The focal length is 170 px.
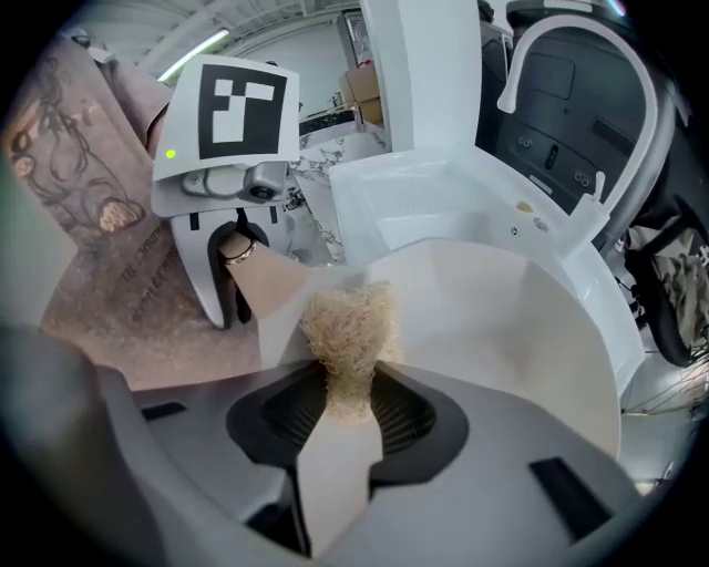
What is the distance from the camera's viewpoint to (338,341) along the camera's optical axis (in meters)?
0.095

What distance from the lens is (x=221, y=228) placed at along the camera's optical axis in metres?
0.102

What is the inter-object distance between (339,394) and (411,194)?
435mm

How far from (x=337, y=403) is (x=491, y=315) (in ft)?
0.614

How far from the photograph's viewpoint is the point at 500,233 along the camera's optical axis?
303 millimetres

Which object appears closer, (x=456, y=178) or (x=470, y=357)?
(x=470, y=357)

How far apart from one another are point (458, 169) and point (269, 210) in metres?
0.507

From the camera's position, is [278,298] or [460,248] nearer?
[278,298]

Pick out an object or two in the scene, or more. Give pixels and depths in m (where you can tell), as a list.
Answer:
- single loofah scrubber (349,325): 0.095 m
- faucet (649,109)

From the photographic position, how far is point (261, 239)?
5.16 inches

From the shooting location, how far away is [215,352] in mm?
121

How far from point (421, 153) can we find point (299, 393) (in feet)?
1.957

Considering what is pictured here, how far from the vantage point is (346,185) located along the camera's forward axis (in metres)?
0.388

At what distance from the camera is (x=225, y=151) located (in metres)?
0.067

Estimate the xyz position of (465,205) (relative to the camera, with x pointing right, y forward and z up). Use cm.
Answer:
(28.4, 35.3, 18.5)

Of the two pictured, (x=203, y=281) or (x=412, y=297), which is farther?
(x=412, y=297)

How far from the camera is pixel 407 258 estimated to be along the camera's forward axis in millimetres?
143

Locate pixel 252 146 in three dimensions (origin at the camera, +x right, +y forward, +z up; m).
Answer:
(-0.060, 0.076, 0.080)
